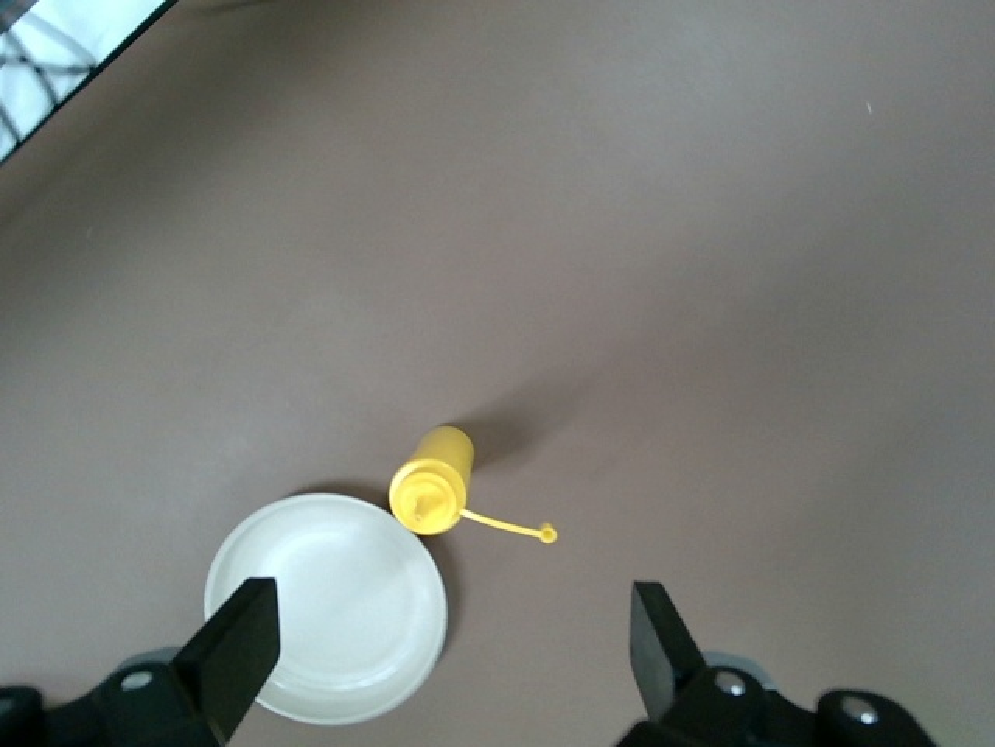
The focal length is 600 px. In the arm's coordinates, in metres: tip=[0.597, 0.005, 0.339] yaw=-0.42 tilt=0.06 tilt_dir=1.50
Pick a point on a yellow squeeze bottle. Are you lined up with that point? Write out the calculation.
Yellow squeeze bottle: at (429, 483)
Going straight down, the gripper lands at: (493, 423)
Error right in the picture ≈ -0.035 m
Error up in the picture ≈ -0.017 m
Picture right, in the arm's axes = (cos(yaw), sin(yaw)) = (cos(-0.42), sin(-0.42)) = (0.913, -0.408)
Picture up, in the arm's axes = (-sin(yaw), cos(yaw)) = (0.408, 0.913)
Move = error right · picture right + error up · picture up = -0.035 · (0.913, -0.408) + (-0.017) · (0.408, 0.913) = (-0.039, -0.001) m
Target = tip + move = (0.597, 0.005) + (-0.039, -0.001) = (0.558, 0.004) m
Length of the move = √((-0.039)² + (-0.001)²) = 0.039 m
Lined up (within 0.02 m)? 0.039 ≥ 0.02, so no
